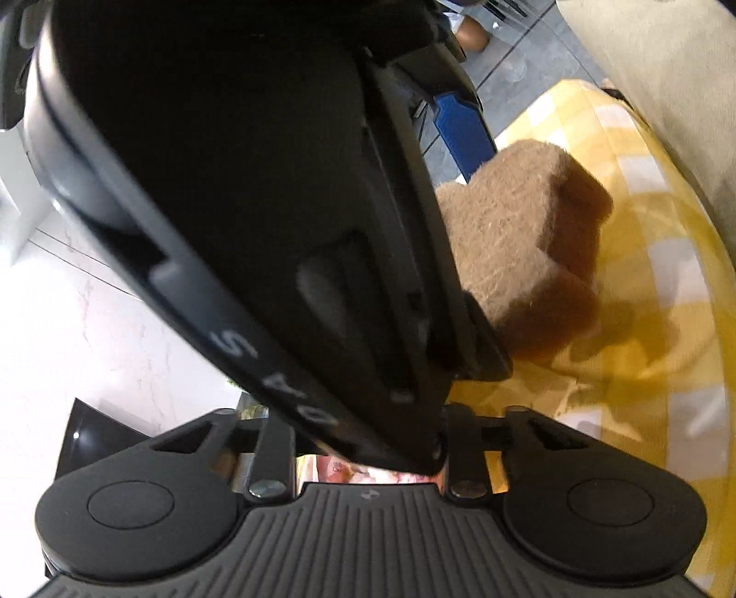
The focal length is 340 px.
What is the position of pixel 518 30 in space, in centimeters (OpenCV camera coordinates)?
(81.9, -152.4, 129.4)

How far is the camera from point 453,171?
1.508 meters

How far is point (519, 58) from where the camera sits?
3.930ft

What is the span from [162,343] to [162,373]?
0.173 metres

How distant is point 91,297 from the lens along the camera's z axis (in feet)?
5.159

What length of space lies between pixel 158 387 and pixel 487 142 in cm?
198.0

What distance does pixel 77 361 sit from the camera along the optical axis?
142.3cm

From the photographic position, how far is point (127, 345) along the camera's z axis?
5.250ft

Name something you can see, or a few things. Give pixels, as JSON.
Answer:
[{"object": "tan plush", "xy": [520, 249]}]

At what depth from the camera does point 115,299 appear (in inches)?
64.76

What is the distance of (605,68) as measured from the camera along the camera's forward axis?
1.087 feet

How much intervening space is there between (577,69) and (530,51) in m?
0.540

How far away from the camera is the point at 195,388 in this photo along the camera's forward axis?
1.698m

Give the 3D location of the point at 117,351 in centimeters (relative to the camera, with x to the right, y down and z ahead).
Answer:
(-143.4, 25.0, 155.9)

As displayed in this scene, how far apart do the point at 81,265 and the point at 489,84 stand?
8.571 ft
